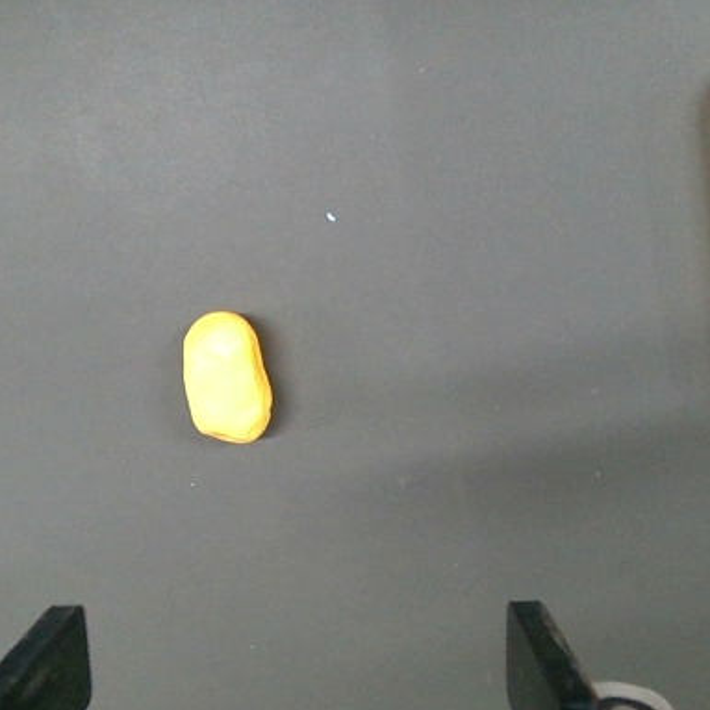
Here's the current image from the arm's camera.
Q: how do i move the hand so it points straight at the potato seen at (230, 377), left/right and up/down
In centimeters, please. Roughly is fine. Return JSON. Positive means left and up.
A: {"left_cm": 7, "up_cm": 4}
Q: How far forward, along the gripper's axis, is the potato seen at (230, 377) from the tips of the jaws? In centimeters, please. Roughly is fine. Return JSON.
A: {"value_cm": 32}
